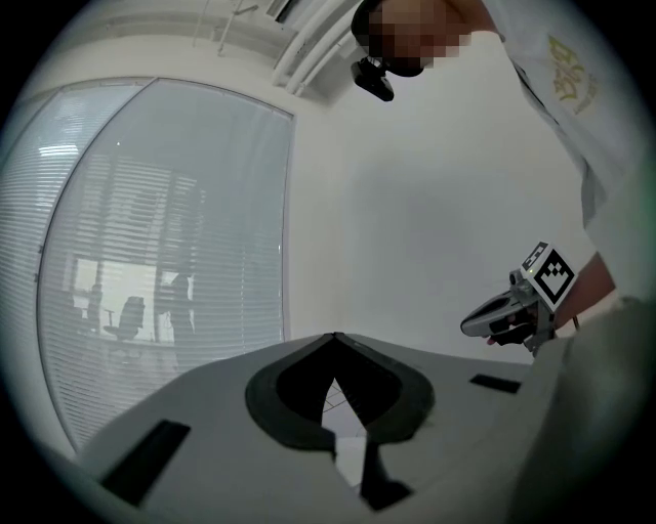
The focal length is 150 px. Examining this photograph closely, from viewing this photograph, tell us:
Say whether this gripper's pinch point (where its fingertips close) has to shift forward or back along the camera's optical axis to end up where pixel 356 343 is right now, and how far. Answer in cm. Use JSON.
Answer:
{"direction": "back", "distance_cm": 2.0}

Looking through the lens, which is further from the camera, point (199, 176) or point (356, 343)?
point (199, 176)

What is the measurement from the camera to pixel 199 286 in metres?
0.43

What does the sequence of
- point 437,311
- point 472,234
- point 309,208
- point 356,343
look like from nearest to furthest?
point 356,343, point 472,234, point 437,311, point 309,208

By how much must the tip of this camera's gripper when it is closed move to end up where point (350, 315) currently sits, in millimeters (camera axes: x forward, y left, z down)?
(596, -90, 210)

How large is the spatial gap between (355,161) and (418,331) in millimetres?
889

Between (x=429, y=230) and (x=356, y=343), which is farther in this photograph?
(x=429, y=230)

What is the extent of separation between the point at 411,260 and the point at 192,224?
2.598 ft

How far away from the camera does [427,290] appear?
449 millimetres

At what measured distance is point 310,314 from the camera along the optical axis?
2.105ft

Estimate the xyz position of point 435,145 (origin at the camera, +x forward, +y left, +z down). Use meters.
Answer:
(0.439, -0.402, -0.438)

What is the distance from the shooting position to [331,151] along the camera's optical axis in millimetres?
998

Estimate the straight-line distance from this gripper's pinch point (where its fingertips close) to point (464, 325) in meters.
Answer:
0.23

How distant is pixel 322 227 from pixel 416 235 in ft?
1.51

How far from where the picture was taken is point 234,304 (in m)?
0.49

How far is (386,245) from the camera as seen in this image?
0.59 metres

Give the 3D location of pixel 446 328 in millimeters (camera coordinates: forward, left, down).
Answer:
(382, -355, 206)

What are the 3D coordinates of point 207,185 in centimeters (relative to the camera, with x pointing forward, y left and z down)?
(48.6, 48.5, -29.9)

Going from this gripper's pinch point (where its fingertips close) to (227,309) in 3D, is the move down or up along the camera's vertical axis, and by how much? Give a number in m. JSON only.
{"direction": "down", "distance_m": 0.120}

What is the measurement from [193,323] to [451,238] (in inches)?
34.32

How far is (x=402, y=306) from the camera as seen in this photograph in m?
0.51

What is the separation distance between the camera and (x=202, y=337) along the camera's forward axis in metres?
0.40

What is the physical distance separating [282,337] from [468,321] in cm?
60.0

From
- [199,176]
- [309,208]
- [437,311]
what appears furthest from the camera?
[309,208]

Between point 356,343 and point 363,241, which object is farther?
point 363,241

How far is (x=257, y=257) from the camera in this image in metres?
0.58

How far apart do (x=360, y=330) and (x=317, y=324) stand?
7.60 inches
